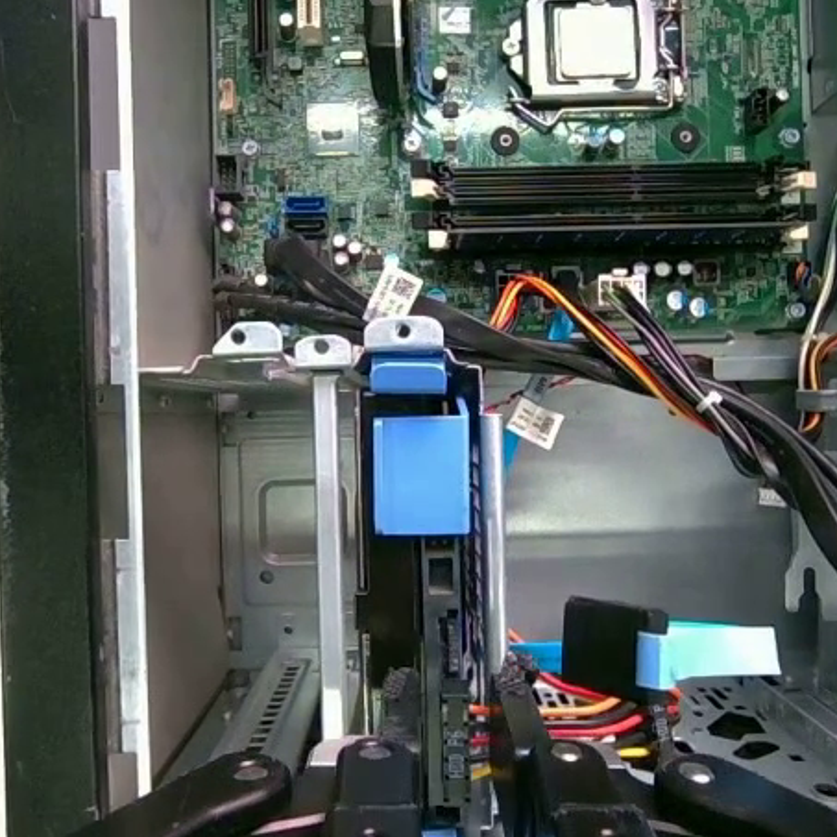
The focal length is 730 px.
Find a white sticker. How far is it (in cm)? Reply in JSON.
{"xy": [534, 424], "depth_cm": 26.5}
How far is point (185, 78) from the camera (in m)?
0.266
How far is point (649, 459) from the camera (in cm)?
31.9
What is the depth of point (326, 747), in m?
0.126
